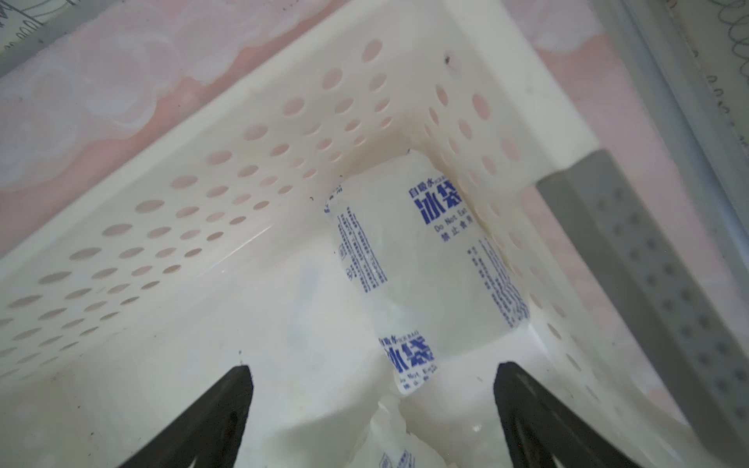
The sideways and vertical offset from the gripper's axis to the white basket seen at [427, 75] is 2.0 cm right and 9.2 cm up.
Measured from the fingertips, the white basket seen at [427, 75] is 10.4 cm away.
